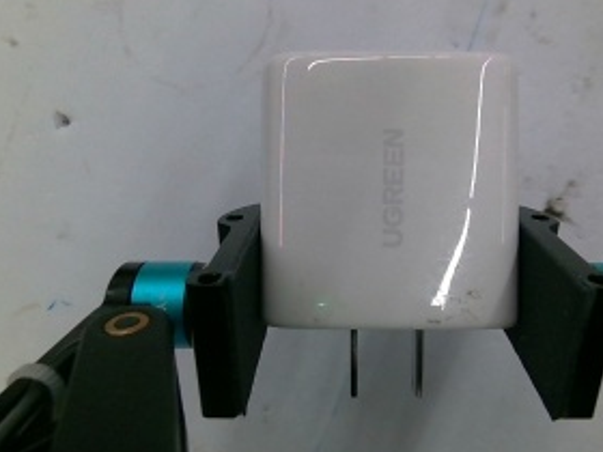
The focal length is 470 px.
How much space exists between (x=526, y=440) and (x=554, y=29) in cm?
12.3

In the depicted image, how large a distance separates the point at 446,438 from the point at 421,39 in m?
0.120

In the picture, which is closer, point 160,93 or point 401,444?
point 401,444

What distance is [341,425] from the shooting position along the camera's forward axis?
13.5cm

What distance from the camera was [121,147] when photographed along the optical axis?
15.6 centimetres

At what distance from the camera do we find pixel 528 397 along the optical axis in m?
0.128

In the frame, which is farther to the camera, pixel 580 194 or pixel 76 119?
pixel 76 119

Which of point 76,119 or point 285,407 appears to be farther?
point 76,119

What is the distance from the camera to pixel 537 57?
0.138 metres

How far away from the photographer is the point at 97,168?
0.156 meters

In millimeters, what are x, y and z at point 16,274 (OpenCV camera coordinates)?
(-90, 16, 156)

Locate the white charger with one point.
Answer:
[386, 192]

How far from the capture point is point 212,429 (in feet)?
0.461

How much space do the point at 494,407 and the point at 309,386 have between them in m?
0.054

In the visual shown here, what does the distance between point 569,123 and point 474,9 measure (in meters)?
0.046

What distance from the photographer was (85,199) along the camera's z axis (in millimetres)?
156

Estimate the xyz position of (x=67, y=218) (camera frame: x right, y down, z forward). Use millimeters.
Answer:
(-74, -2, 156)

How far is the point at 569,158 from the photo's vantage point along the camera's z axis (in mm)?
133
